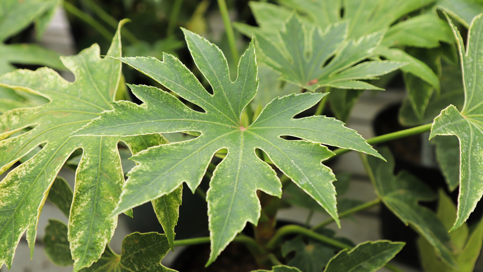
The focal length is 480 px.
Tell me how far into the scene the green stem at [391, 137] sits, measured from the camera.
40.1 cm
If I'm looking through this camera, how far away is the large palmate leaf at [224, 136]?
36.4 cm
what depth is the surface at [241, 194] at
32.4 cm
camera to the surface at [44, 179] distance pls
36.0 cm
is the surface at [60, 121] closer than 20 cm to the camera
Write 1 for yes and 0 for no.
0
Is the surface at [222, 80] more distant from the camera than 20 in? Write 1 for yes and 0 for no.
0
